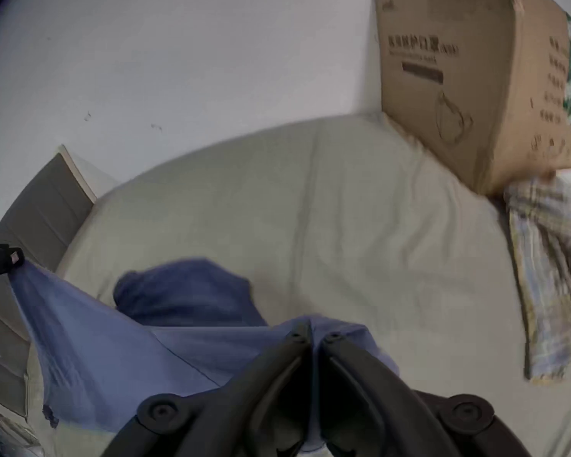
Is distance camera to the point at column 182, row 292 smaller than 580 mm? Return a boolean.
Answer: true
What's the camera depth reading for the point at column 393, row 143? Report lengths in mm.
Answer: 537 mm
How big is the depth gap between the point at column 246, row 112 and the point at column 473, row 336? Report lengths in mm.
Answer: 576 mm
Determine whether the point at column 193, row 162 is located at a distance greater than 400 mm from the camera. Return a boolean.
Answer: true
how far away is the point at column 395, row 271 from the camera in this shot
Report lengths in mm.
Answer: 288 mm
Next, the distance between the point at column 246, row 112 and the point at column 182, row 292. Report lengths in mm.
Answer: 695 mm
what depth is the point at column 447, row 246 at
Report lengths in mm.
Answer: 287 mm
